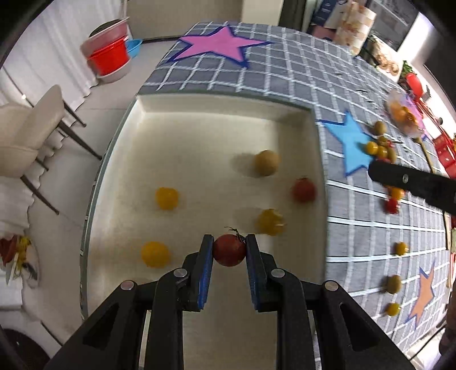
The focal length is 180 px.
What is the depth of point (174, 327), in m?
0.044
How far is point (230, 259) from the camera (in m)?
0.110
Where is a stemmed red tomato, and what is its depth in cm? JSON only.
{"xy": [229, 250], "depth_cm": 11.0}
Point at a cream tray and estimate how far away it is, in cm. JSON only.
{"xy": [199, 119], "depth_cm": 19.5}
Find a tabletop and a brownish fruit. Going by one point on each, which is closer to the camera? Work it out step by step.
Tabletop: pixel (285, 71), depth ≈ 24.0 cm
Brownish fruit: pixel (266, 162), depth ≈ 15.7 cm
Compare the depths: 15.7 < 24.0
Answer: brownish fruit
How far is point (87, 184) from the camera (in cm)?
73.2
